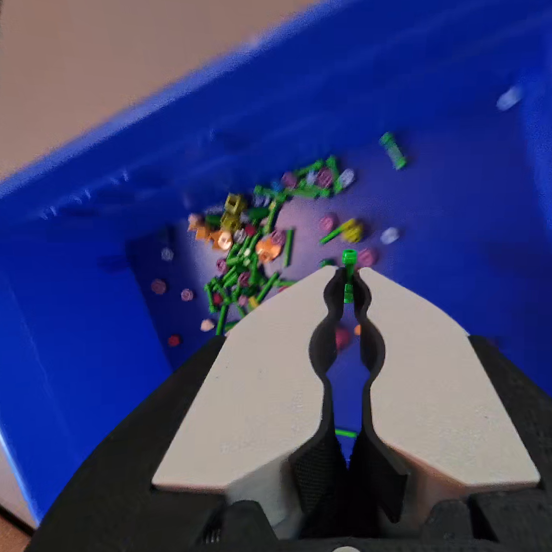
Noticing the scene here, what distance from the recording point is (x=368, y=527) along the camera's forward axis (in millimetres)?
128

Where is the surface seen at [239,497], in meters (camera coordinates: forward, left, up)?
(0.062, 0.005, -0.036)

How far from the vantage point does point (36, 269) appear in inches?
9.85

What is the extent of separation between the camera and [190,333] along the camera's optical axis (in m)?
0.29

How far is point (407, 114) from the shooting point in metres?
0.19

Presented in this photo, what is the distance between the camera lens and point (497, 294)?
193mm

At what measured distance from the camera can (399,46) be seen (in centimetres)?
13.8

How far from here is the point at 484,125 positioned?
0.616 ft

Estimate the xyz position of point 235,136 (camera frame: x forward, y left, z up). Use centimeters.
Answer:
(18.1, 1.4, 5.9)

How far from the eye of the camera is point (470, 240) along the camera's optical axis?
0.645 feet

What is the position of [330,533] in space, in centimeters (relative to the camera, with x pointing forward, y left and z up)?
(12.9, -2.0, -8.9)

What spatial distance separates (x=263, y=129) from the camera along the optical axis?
0.18 metres
